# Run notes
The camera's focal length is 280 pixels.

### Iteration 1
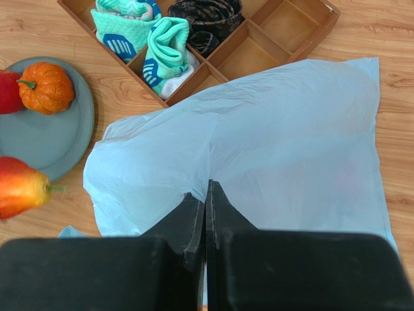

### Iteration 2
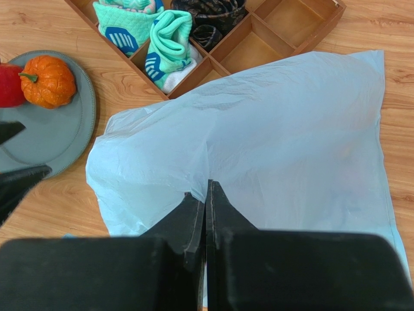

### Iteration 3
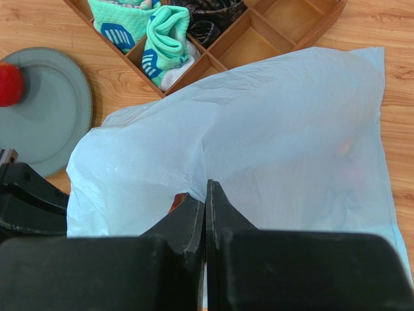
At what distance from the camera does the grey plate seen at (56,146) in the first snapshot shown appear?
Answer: Around 456mm.
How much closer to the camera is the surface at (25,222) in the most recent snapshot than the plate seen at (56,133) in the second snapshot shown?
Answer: 252mm.

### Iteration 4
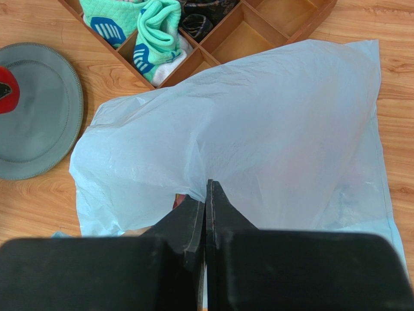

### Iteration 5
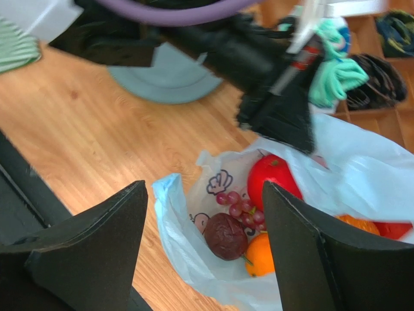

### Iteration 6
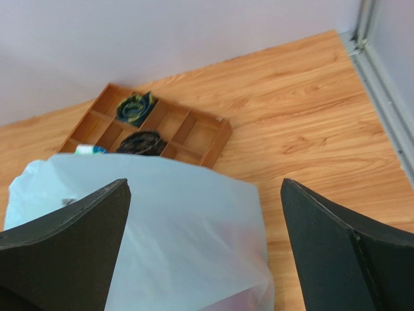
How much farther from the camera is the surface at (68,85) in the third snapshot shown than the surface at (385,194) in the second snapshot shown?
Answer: 81mm.
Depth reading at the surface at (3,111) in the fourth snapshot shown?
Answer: Around 413mm.
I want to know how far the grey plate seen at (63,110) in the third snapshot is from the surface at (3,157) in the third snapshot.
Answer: Around 249mm.
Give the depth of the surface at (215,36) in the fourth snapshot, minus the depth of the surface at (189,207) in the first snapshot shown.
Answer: 278mm.
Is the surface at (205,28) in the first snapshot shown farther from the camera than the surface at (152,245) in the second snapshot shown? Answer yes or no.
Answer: Yes.
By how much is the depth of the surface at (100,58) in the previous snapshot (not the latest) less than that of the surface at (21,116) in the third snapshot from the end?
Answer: 223mm.
